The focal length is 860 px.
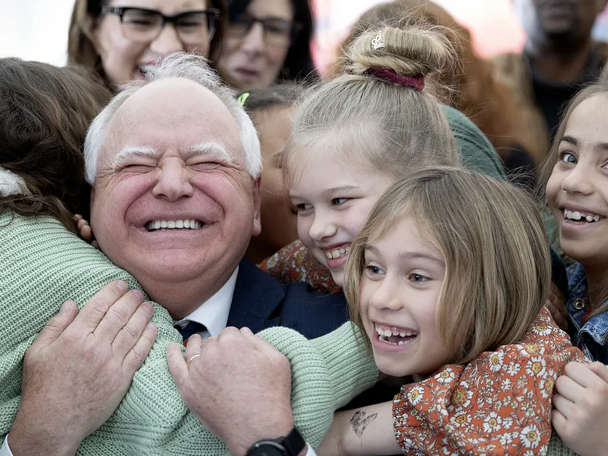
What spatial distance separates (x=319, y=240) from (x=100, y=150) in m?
0.62

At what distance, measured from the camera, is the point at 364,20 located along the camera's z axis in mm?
3122

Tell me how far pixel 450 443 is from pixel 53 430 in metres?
0.83

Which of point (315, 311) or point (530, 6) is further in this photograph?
point (530, 6)

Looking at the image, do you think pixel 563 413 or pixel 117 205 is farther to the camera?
pixel 117 205

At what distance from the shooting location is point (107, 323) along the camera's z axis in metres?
1.94

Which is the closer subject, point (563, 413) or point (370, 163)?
point (563, 413)

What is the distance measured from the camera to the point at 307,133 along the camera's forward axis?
7.46 ft

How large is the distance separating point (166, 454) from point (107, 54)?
6.11ft

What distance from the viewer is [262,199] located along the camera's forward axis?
2903 mm

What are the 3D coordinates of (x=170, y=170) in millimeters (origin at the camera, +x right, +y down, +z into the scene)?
(-333, -142, 2137)

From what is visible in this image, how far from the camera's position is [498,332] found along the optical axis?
5.92 ft

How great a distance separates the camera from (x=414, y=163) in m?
2.23

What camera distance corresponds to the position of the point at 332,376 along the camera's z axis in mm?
1929

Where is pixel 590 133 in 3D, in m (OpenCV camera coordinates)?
(0.73, -0.24, 2.20)

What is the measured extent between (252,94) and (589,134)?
4.02 feet

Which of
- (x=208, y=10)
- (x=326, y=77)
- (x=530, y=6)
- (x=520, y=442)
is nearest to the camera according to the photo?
(x=520, y=442)

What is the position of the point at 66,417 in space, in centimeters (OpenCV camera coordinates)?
(-51, 40, 183)

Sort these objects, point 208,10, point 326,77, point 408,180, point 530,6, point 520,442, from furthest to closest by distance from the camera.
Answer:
point 530,6
point 208,10
point 326,77
point 408,180
point 520,442

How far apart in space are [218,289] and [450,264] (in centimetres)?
73

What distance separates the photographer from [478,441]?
1.64 meters

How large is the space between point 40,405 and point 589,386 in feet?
3.77

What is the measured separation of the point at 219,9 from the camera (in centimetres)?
338
